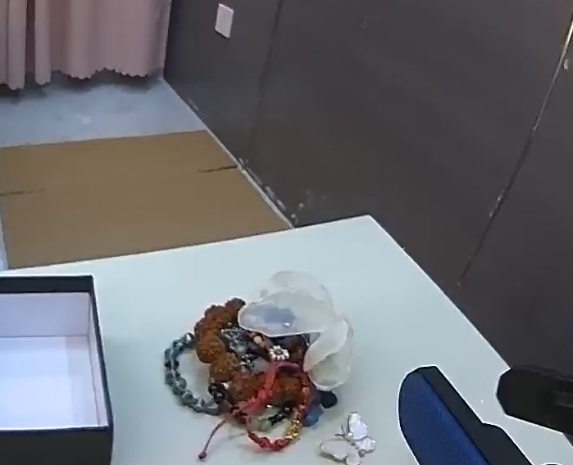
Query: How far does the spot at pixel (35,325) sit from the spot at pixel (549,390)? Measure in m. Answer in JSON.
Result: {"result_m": 0.300}
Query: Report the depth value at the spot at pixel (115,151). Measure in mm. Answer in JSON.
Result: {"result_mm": 1362}
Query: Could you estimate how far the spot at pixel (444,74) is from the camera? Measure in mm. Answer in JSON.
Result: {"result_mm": 819}
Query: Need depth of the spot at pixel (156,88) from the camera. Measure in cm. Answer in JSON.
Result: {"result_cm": 177.4}
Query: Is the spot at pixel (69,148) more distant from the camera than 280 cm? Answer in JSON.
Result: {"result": false}
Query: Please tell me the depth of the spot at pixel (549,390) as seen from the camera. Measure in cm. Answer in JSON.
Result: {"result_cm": 14.6}
